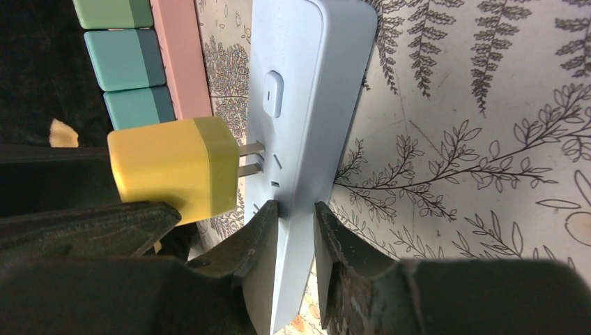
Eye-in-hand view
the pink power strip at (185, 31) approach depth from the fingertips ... 0.140m.
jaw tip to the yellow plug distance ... 0.064m.
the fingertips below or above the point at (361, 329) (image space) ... Above.
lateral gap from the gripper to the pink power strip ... 0.083m to the left.
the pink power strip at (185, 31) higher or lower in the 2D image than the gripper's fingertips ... Higher.
